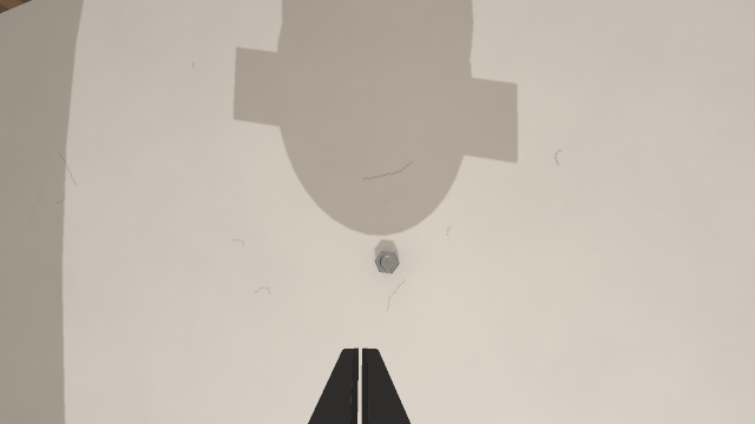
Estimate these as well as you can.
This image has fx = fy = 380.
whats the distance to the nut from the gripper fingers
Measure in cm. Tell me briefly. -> Straight-line range from the fingertips to the nut: 6.4 cm.
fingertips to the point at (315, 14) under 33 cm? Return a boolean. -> true
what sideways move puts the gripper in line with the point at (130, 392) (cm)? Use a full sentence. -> The lateral move that lines the hand up with the point at (130, 392) is 11.3 cm left.
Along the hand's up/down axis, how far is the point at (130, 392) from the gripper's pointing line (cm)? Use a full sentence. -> The up/down offset of the point at (130, 392) from the tool axis, in the end effector's frame, is 7.2 cm down.
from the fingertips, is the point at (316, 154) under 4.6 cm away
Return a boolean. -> false
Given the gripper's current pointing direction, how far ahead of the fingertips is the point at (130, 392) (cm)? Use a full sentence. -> For the fingertips to be even with the point at (130, 392), the arm must advance 5.1 cm.
